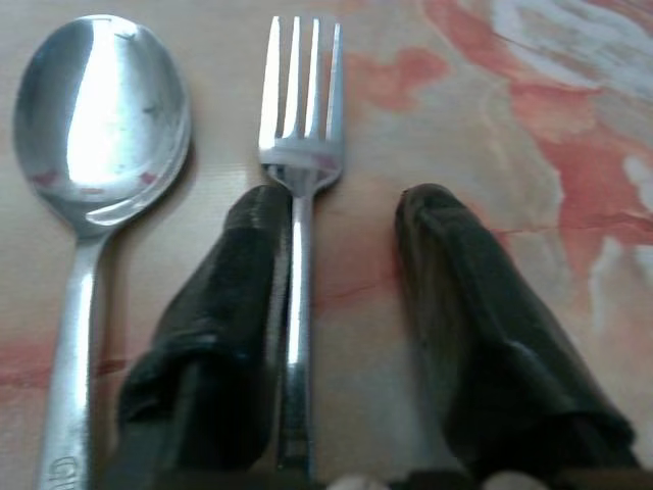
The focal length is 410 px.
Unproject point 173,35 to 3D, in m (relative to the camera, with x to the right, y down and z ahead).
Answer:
(-0.050, -0.068, 0.133)

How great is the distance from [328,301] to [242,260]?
24mm

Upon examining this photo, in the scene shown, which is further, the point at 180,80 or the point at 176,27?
the point at 176,27

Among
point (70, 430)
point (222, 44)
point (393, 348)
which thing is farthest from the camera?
point (222, 44)

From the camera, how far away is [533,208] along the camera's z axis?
0.397 ft

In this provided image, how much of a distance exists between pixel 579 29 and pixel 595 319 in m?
0.14

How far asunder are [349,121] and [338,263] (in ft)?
0.16

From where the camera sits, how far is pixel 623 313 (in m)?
0.11

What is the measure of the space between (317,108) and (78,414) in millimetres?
93

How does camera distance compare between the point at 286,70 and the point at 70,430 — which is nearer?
the point at 70,430

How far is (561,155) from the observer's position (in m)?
0.13

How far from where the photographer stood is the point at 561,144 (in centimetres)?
13.6

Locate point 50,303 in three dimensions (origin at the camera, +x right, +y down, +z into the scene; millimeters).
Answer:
(-57, 12, 85)

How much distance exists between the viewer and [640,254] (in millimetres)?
116

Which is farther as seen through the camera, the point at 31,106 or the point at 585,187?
the point at 585,187

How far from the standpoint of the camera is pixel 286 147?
10.9 centimetres

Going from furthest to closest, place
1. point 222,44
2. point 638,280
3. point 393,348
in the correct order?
point 222,44
point 638,280
point 393,348

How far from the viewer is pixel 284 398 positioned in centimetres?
9.0

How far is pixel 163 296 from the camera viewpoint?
8.8cm

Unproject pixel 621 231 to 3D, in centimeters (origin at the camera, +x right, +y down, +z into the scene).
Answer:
(8.7, -0.4, 12.0)

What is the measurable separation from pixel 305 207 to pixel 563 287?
0.239ft

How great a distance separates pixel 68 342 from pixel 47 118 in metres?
0.05

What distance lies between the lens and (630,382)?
0.328 ft
